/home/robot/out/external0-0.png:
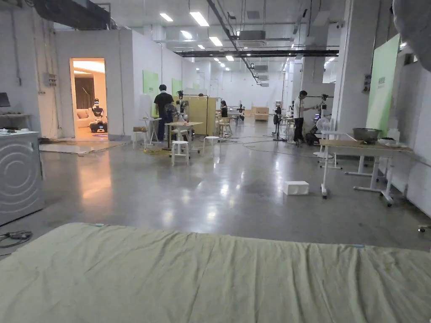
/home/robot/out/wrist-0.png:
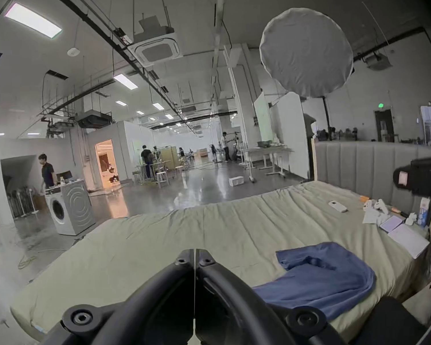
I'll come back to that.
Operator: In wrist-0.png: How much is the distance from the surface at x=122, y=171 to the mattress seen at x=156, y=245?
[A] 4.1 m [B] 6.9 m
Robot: [B] 6.9 m
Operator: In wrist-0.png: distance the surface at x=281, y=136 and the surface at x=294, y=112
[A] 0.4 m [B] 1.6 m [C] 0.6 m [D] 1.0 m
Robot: [D] 1.0 m
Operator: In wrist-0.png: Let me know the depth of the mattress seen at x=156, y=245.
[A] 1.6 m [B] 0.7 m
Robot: [B] 0.7 m
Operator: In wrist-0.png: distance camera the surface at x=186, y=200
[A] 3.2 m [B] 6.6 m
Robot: [A] 3.2 m
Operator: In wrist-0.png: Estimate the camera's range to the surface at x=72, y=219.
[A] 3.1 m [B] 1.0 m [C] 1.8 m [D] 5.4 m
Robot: [C] 1.8 m
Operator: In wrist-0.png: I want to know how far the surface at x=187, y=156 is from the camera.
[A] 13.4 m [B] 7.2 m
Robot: [B] 7.2 m
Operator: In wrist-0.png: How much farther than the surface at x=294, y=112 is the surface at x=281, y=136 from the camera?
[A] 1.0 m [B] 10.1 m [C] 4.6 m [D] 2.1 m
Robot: [A] 1.0 m
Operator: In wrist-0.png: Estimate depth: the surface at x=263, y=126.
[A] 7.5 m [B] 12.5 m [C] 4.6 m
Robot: [C] 4.6 m
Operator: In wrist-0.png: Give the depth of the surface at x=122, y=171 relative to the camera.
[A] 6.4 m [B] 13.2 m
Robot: [A] 6.4 m
